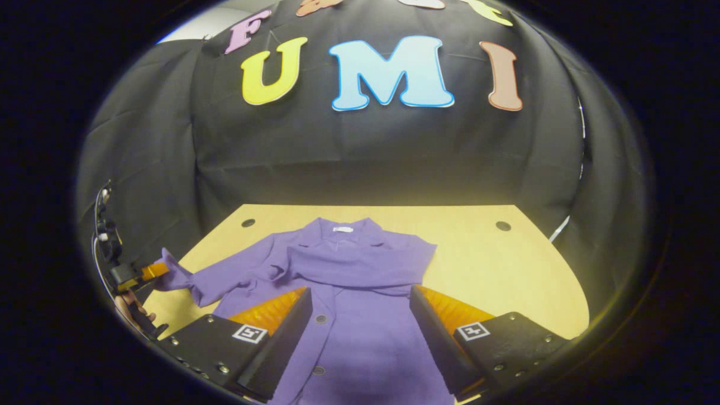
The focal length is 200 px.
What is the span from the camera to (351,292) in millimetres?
312

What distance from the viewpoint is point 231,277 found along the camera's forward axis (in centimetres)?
34.6

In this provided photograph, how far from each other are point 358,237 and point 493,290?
352 mm

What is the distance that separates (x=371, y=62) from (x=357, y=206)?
54.1 centimetres

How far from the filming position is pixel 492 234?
42.5 centimetres

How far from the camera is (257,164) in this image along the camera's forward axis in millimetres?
662

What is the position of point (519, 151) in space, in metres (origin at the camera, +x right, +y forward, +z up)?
(0.543, 0.463, 0.200)

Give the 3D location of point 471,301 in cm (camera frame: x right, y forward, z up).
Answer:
(20.6, 26.4, -20.8)

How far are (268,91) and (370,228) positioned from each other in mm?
644

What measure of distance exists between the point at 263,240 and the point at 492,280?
58.3 centimetres

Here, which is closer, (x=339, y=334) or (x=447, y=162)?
(x=339, y=334)

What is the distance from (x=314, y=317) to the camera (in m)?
0.262

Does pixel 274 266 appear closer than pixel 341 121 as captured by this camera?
Yes

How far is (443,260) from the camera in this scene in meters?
0.378

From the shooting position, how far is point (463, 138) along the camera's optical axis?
0.481 metres

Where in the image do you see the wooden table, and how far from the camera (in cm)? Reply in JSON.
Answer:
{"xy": [503, 271], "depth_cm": 30.8}

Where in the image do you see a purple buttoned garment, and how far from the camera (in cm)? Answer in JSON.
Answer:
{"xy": [360, 307], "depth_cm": 28.5}

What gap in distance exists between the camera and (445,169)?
54.3 cm
